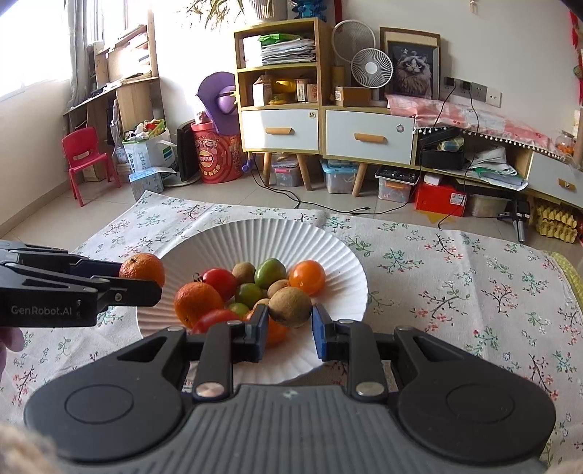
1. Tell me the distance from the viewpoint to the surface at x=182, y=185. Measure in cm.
142.2 cm
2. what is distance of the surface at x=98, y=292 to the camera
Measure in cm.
10.7 cm
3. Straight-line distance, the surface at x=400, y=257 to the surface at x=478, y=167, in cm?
90.2 cm
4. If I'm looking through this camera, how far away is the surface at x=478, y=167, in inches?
34.1 in
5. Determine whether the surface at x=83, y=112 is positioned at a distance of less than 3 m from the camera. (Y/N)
Y
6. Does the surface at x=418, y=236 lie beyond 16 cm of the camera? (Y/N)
Y
